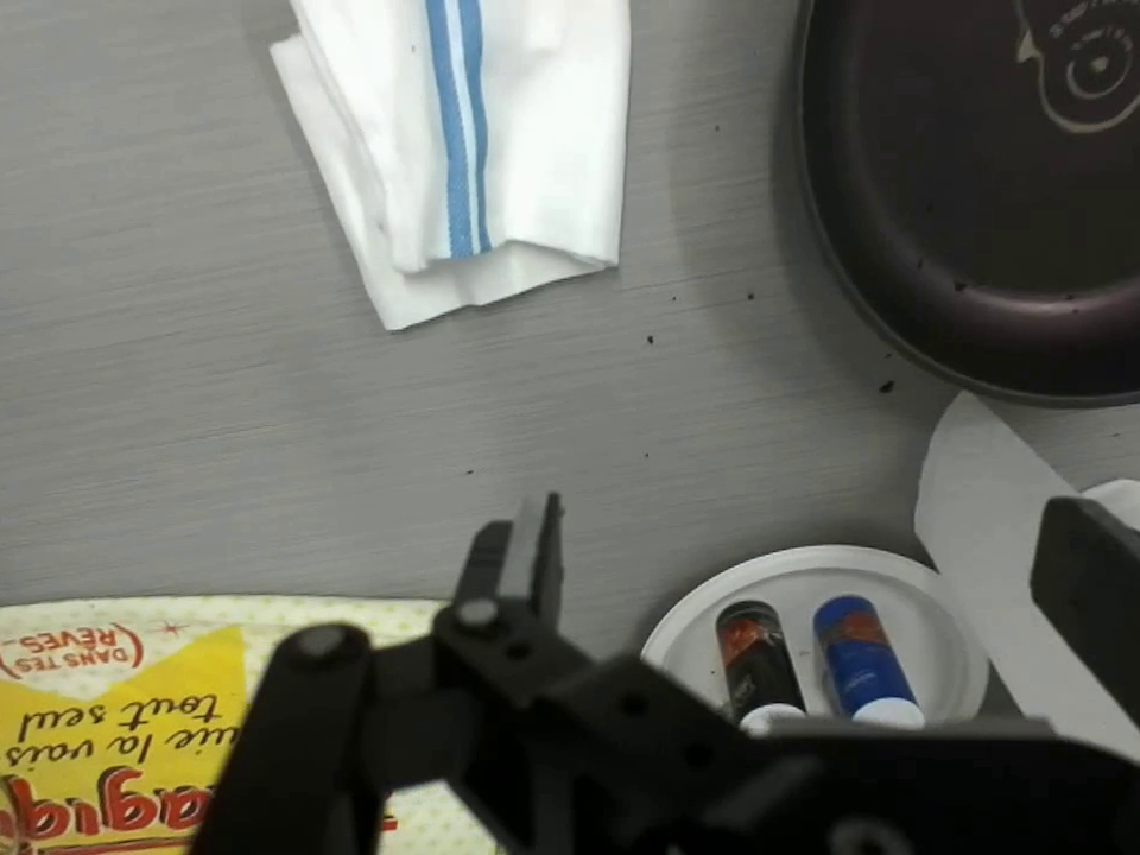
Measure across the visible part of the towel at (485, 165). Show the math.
Actual size ≈ 14.8 cm
Opposite edges: (317, 165), (624, 165)
Apparent size = 624 − 317 = 307 px
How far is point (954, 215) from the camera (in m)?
0.43
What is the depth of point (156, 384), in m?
0.47
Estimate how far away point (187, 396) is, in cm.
47.8
